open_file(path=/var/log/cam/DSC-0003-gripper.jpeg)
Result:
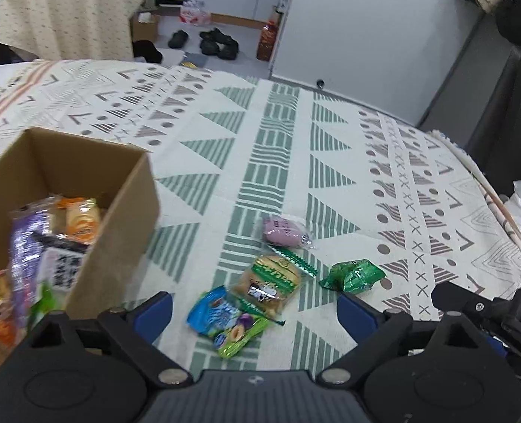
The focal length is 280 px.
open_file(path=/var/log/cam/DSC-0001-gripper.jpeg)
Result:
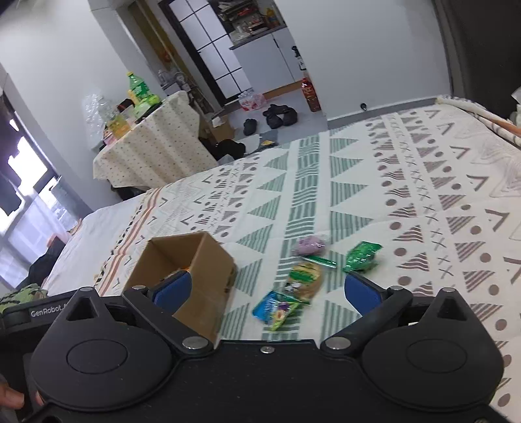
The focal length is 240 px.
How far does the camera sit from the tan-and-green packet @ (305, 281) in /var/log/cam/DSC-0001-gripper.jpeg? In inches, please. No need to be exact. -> I'd estimate 12 inches.
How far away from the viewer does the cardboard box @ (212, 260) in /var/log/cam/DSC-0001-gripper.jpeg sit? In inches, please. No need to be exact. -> Depth: 14 inches.
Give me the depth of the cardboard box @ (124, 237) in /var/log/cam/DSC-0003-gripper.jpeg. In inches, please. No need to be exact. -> Somewhere near 7 inches.
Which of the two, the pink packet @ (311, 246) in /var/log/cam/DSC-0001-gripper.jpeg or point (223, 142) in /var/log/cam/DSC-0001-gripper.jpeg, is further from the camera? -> It would be point (223, 142) in /var/log/cam/DSC-0001-gripper.jpeg.
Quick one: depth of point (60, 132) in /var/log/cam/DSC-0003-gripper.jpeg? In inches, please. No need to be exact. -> 8 inches, roughly.
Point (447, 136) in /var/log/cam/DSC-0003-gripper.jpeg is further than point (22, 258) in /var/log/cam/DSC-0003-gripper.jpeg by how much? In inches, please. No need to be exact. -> I'd say 39 inches.
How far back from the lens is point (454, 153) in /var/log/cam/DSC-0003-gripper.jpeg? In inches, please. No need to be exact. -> It's about 21 inches away.
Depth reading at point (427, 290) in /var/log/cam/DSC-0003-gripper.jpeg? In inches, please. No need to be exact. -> Close to 11 inches.
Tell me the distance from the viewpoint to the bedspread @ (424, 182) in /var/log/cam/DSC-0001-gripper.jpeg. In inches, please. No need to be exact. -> I'd say 14 inches.
